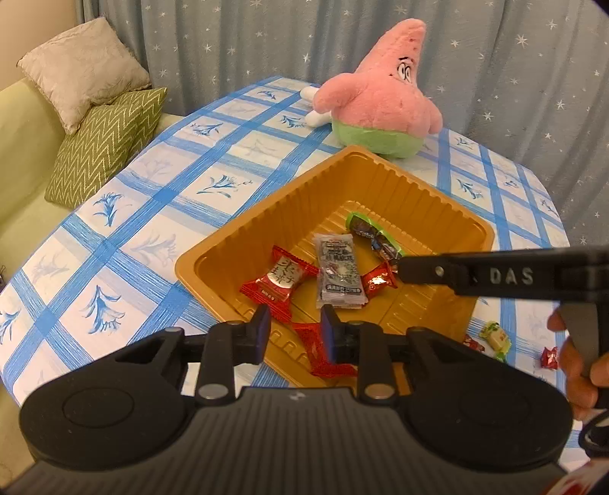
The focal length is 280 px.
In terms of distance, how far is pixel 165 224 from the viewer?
1.036 feet

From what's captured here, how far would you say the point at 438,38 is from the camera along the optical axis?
48.9 centimetres

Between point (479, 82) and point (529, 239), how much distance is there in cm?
39.7

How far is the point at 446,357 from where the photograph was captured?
3.00 inches

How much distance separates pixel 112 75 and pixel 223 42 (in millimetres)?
443

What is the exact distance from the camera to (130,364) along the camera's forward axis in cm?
6.3

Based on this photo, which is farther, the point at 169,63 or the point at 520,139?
the point at 169,63

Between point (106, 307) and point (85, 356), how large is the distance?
2.25 inches

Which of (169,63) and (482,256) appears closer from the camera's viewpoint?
(482,256)

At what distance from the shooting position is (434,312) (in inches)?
9.98

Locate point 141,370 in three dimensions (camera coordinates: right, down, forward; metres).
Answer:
(-0.042, 0.035, 0.062)

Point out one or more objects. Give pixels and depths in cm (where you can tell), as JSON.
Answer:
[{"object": "checked worktop", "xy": [160, 198], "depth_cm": 34.2}, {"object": "gold plastic tray", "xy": [449, 213], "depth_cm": 30.3}, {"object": "green-edged wrapper", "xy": [375, 234], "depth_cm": 29.8}, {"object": "grey sachet", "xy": [338, 272], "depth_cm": 26.8}, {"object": "red rice-cracker packet", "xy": [279, 284], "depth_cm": 24.5}, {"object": "red wrapper", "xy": [319, 352]}]

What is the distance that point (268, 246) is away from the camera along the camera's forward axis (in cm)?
27.9

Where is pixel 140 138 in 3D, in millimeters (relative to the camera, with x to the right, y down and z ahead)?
(-509, -334, 780)

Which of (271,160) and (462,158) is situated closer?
(271,160)

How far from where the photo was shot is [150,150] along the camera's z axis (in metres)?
0.41

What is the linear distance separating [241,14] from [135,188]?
0.66 meters

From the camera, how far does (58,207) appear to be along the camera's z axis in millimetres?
706
